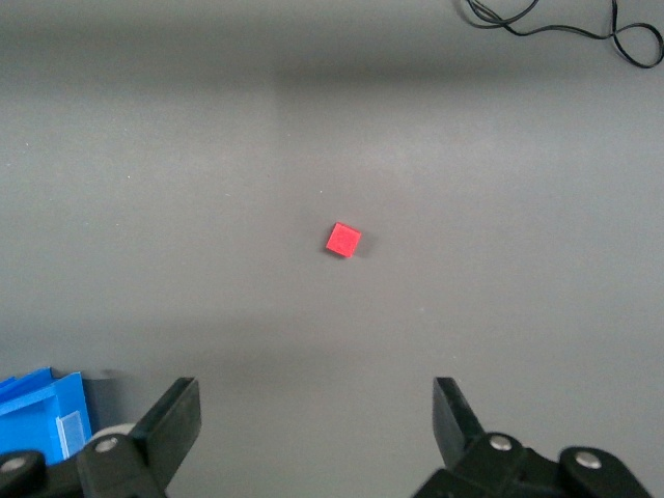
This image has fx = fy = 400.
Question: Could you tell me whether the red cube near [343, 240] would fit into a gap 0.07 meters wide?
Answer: yes

